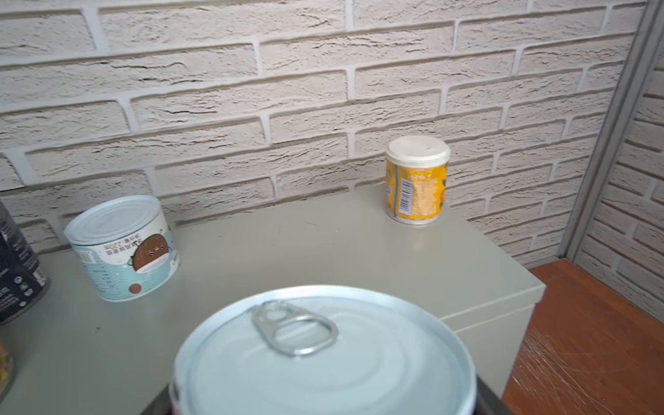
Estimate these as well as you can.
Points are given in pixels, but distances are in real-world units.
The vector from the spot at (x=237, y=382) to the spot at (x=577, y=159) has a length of 0.862 meters.
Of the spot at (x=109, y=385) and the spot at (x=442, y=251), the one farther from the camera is the spot at (x=442, y=251).
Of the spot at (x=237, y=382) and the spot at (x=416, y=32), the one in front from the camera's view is the spot at (x=237, y=382).
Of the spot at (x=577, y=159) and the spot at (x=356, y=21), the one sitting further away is the spot at (x=577, y=159).
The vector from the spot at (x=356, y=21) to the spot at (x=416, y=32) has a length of 0.100 meters.
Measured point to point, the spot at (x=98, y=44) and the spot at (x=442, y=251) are 0.451 meters apart.
